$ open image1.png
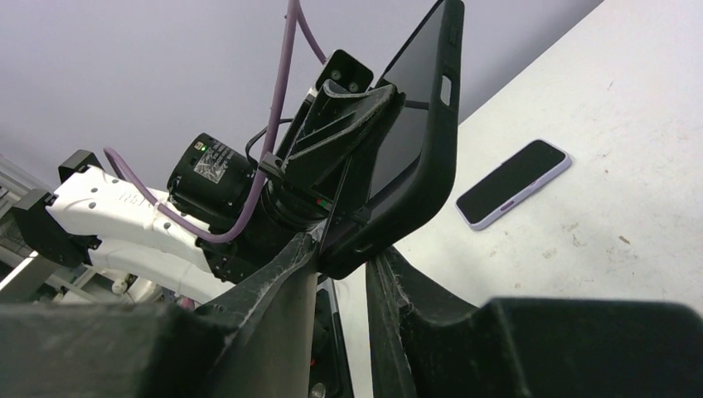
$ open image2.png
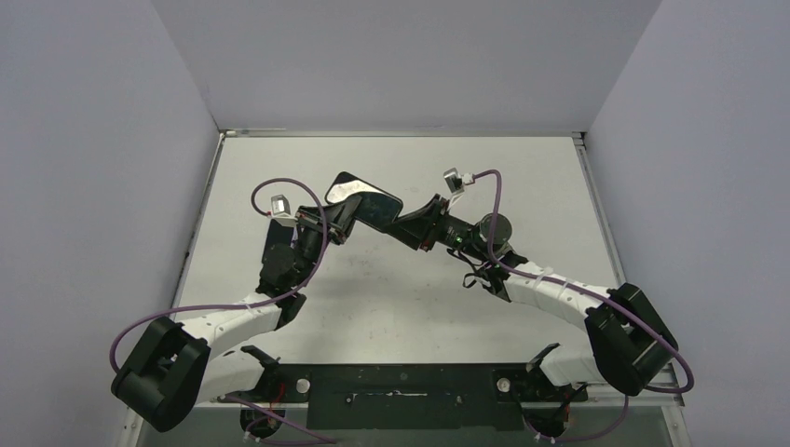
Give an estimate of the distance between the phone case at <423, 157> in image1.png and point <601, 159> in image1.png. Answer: ~42.7 cm
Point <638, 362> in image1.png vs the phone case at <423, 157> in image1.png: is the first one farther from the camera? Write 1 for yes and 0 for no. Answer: 0
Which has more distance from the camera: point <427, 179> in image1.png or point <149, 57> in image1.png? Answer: point <149, 57> in image1.png
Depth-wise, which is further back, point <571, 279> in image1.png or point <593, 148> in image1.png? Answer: point <593, 148> in image1.png
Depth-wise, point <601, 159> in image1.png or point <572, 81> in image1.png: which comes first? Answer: point <601, 159> in image1.png
